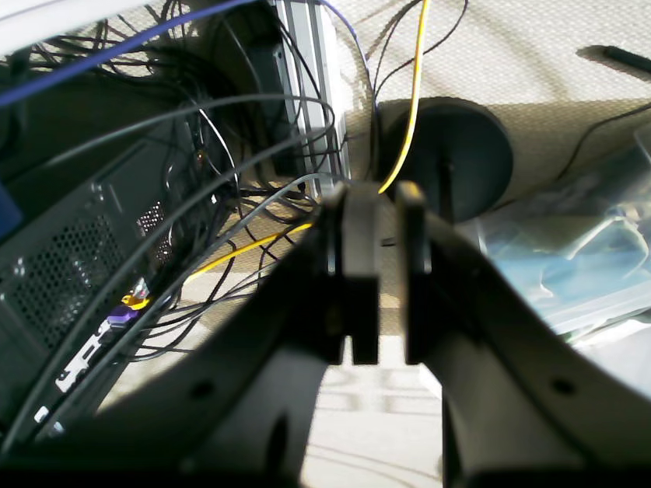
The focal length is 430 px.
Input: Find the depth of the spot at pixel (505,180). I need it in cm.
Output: 56.8 centimeters
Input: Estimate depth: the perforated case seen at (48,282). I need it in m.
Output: 0.390 meters
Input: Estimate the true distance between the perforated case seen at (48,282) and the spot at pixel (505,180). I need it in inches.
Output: 20.7 inches
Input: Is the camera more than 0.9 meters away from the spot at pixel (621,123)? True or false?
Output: False
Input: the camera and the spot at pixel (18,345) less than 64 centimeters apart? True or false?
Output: True
